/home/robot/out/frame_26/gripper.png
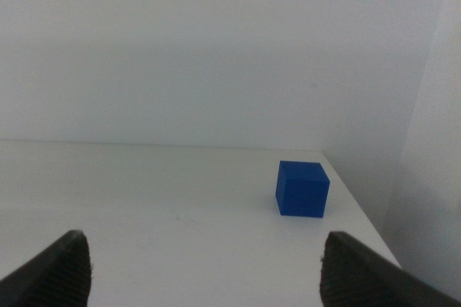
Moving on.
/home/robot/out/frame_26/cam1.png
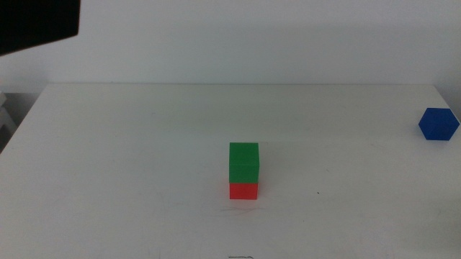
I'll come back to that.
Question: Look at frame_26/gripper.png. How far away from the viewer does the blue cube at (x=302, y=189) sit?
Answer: 467 mm.

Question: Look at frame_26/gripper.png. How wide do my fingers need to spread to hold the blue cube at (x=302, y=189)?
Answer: 61 mm.

